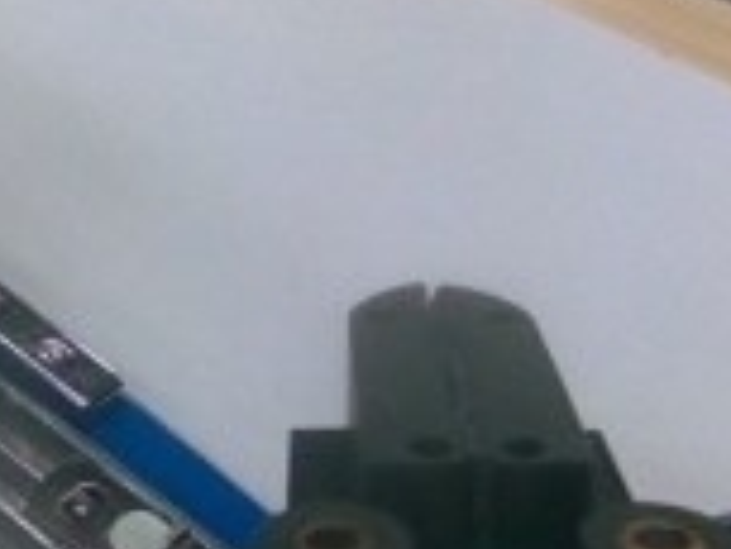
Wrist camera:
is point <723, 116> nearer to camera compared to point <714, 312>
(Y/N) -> N.
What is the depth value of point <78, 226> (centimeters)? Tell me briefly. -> Roughly 21.9 cm from the viewpoint.
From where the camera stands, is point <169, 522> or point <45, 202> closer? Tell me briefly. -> Point <169, 522>, it seems.
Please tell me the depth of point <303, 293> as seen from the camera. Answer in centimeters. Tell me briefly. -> About 21.5 cm from the camera.
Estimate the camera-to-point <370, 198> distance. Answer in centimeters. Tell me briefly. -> Close to 24.2 cm.
